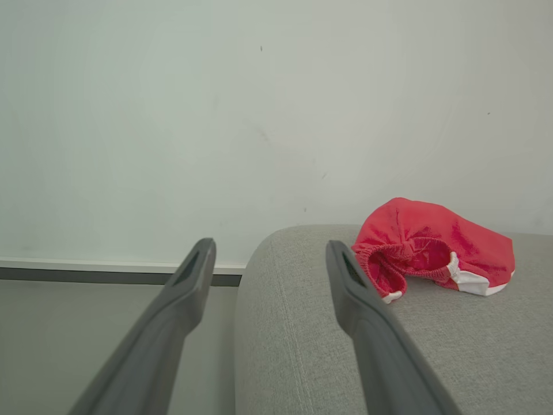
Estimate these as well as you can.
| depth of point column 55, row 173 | 60.5 centimeters |
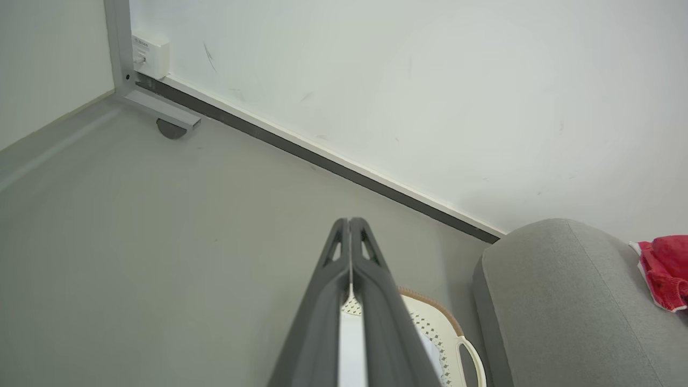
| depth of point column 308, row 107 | 71.9 centimeters |
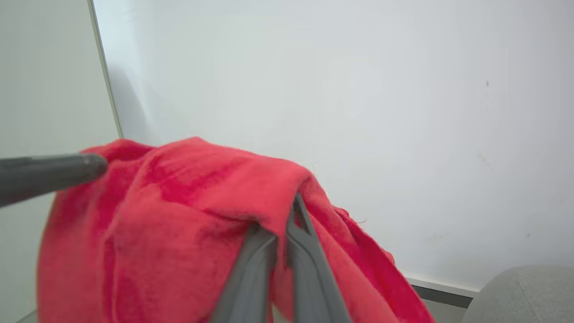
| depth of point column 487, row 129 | 52.0 centimeters |
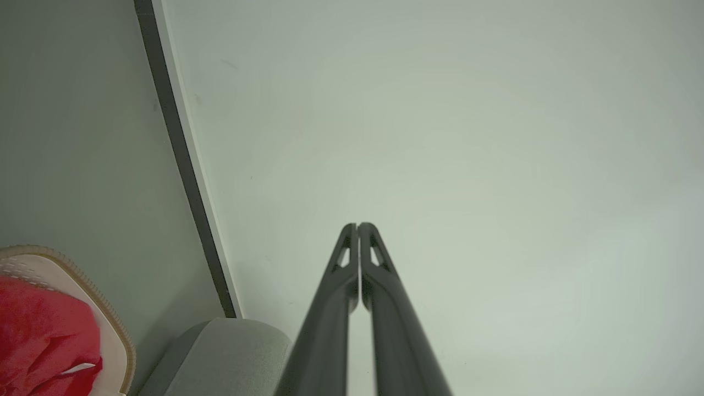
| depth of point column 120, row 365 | 40.2 centimeters |
